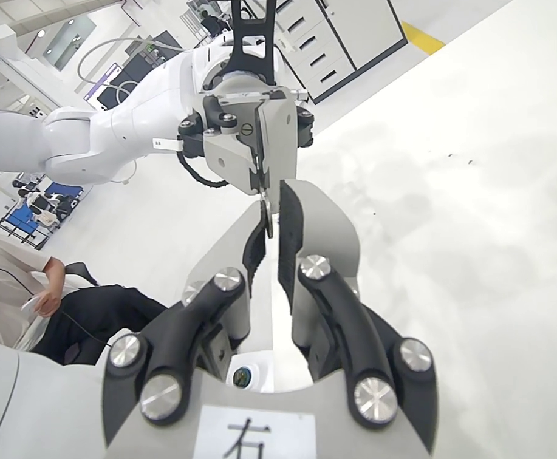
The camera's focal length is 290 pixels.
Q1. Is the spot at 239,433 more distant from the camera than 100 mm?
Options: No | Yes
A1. No

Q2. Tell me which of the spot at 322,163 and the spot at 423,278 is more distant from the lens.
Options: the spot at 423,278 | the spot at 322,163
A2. the spot at 322,163

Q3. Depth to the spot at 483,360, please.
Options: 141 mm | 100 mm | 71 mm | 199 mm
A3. 199 mm

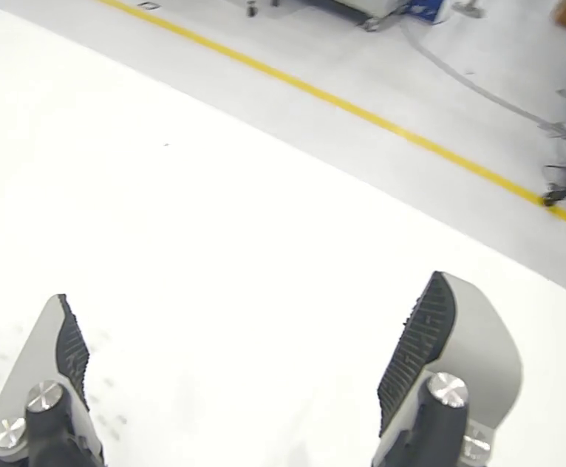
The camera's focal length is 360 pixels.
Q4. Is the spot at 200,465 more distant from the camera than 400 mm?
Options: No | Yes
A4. No

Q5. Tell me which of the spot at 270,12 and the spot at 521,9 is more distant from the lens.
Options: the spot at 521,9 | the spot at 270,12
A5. the spot at 521,9

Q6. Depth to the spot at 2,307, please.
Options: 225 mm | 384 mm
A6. 225 mm

